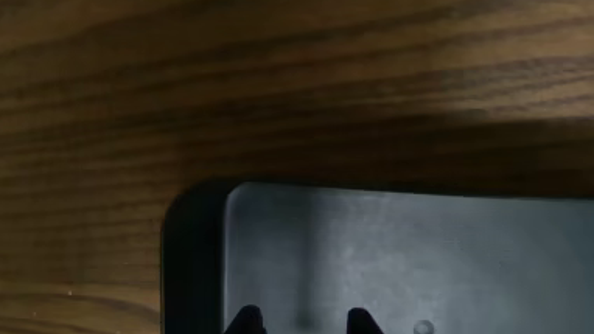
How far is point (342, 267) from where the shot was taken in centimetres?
20.1

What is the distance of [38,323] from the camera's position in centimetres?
22.1

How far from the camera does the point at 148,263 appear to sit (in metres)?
0.21

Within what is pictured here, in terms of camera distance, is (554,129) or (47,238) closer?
(554,129)

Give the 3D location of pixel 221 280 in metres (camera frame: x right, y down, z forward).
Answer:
(-0.030, 0.045, 0.202)

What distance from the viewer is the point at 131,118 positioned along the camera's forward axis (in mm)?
201

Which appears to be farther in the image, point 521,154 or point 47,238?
point 47,238

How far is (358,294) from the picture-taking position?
0.662ft

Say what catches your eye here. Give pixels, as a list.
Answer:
- clear test tube (313, 277)

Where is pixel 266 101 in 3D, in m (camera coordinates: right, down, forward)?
(-0.012, -0.025, 0.195)

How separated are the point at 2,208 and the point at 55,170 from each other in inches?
1.19

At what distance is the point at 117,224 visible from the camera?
209 millimetres

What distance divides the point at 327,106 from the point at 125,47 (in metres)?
0.08

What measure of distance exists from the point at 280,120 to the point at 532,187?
9.9cm

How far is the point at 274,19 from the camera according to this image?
7.49 inches

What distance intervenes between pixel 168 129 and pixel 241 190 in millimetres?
38

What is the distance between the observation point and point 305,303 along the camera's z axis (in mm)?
205
